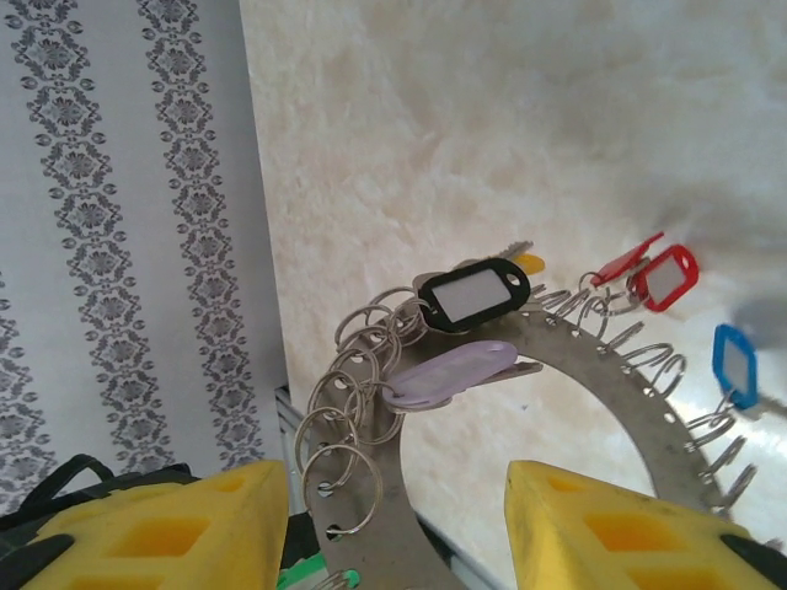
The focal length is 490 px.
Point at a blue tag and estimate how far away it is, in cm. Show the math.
Position in the image: (733, 350)
Opposite edges: (733, 327), (736, 405)
Span in the image = sqrt((736 - 733)^2 + (405 - 327)^2) = 78 px
Real span: about 3.8 cm
Depth = focal length * real span / span in the image = 490 * 3.8 / 78 = 23.9 cm
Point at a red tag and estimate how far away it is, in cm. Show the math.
Position in the image: (670, 273)
Opposite edges: (642, 299), (692, 257)
Span in the image = sqrt((692 - 642)^2 + (299 - 257)^2) = 65 px
Real span: about 3.2 cm
Depth = focal length * real span / span in the image = 490 * 3.2 / 65 = 24.1 cm
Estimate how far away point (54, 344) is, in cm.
59.3
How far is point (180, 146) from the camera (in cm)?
63.3
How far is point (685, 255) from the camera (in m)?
0.233
